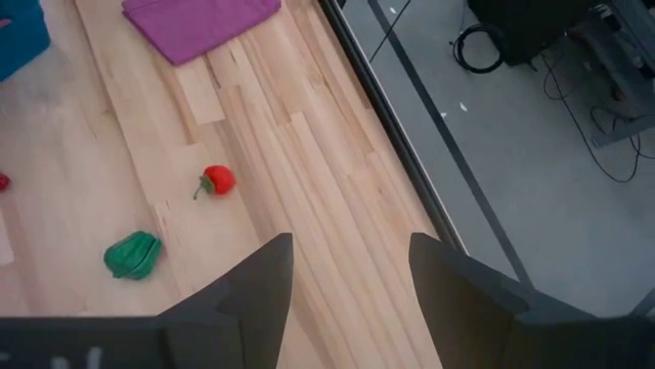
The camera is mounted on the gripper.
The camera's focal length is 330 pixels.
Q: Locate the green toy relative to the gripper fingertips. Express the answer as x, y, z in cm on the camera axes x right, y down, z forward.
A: (-22.3, 5.9, 25.0)
